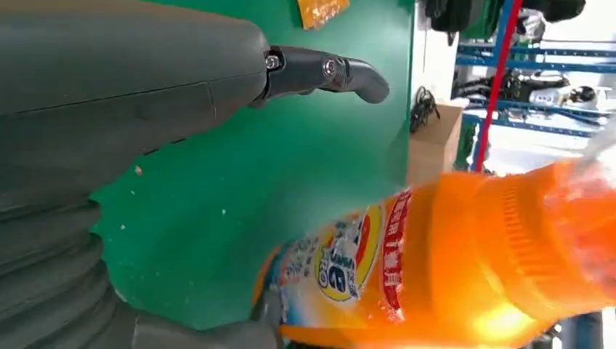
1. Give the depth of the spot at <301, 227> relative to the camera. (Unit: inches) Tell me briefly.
The distance from the camera to the spot at <301, 227> is 19.9 in.
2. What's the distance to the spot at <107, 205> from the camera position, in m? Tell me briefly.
Measured from the camera, the spot at <107, 205> is 0.248 m away.
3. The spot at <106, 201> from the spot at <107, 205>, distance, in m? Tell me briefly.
The estimated distance from the spot at <107, 205> to the spot at <106, 201> is 0.003 m.
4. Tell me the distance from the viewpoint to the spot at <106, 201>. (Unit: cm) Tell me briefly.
The camera is separated from the spot at <106, 201> by 24.6 cm.
